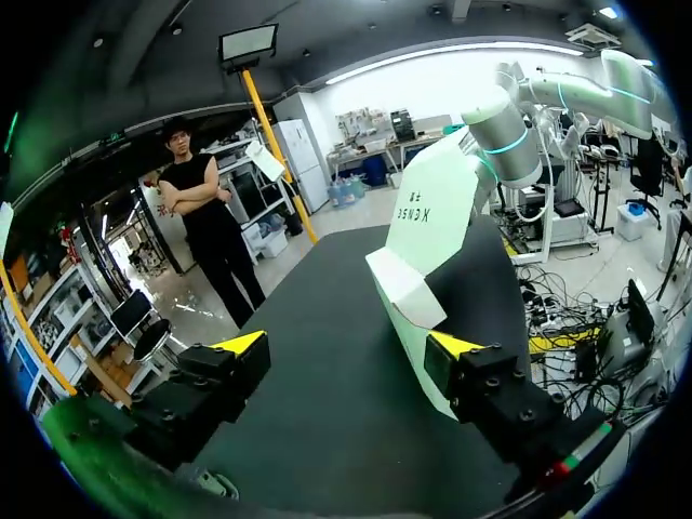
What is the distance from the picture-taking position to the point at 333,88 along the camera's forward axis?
4.175 meters

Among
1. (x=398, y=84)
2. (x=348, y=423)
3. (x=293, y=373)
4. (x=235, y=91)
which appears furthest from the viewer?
(x=398, y=84)

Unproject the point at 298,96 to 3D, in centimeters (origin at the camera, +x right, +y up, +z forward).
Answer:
(-105.5, 339.0, 400.6)

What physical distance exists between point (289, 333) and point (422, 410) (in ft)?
1.154

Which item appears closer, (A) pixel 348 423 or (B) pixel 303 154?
(A) pixel 348 423

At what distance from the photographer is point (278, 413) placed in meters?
0.320

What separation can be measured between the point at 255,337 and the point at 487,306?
0.416 m

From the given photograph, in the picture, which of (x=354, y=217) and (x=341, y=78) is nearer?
(x=354, y=217)

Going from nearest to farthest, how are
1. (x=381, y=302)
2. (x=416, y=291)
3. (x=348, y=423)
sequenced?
(x=416, y=291), (x=348, y=423), (x=381, y=302)

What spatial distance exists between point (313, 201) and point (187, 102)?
3.070 metres

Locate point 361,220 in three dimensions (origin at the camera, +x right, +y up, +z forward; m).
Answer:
(0.194, 0.476, 3.196)

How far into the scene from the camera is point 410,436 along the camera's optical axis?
0.755 ft

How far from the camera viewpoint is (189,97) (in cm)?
224.7

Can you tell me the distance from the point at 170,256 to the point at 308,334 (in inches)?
149.90

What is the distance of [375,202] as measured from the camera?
3.670 m

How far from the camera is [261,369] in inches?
3.91

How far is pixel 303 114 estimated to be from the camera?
13.777ft

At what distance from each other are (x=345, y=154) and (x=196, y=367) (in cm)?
491.1

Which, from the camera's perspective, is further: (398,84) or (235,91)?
(398,84)

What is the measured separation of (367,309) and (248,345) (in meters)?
0.419

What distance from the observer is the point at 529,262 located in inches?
51.84

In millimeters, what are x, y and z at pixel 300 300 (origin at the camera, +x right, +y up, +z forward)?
(-132, -128, 613)

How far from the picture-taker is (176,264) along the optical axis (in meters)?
3.042
